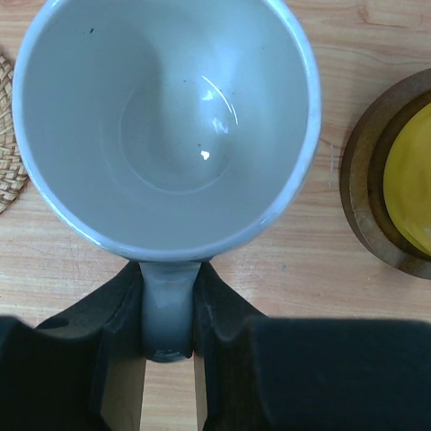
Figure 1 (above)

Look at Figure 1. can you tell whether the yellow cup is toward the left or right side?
Right
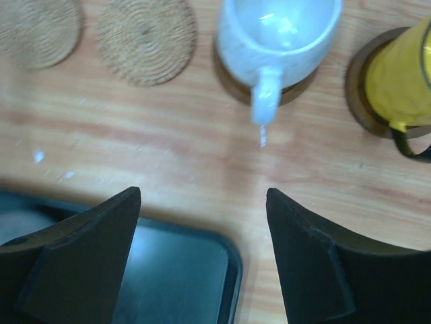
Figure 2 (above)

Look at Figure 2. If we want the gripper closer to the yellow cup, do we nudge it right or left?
Right
